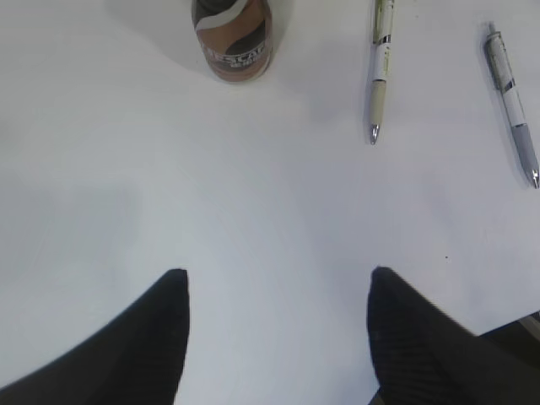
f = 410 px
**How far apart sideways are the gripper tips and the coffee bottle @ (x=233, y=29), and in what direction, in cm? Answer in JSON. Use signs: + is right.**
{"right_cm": -2.8}

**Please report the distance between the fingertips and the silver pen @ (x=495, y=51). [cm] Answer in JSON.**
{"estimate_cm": 34.9}

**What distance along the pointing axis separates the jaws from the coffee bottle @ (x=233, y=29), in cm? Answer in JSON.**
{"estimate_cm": 19.0}

